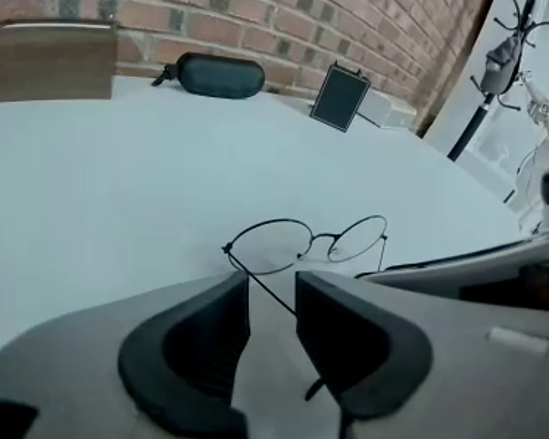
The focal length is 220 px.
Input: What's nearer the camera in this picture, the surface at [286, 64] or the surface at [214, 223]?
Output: the surface at [214, 223]
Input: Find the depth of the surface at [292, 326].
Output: 14.1 cm
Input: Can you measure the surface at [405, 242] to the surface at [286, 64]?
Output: 46.8 cm
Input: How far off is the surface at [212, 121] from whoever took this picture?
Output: 28.3 cm
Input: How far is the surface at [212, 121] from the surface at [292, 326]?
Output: 26.7 cm
